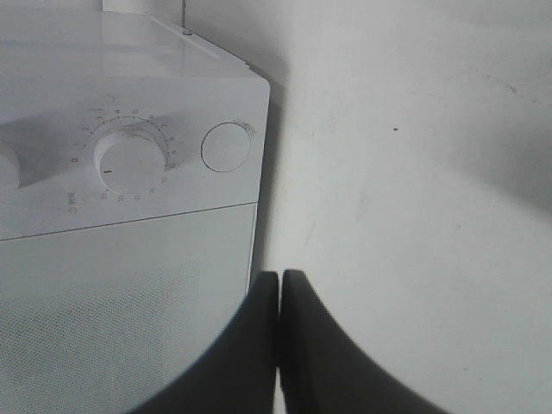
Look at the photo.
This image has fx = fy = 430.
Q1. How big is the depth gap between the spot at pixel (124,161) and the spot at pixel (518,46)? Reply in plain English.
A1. My estimate is 3.9 inches.

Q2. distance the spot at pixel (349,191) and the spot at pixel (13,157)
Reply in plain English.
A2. approx 7.0 inches

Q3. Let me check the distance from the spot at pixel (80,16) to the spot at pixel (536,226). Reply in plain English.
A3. approx 17.6 inches

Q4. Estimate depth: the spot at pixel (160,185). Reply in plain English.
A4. Roughly 11.0 inches from the viewpoint.

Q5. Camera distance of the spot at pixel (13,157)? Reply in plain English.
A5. Maybe 8.9 inches.

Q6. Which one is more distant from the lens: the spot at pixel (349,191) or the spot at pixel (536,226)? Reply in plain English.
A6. It's the spot at pixel (349,191).

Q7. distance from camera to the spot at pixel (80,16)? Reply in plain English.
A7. It's roughly 17.2 inches from the lens.

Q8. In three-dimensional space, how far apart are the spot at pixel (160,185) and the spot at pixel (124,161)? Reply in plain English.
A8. About 1.5 inches, straight-line.

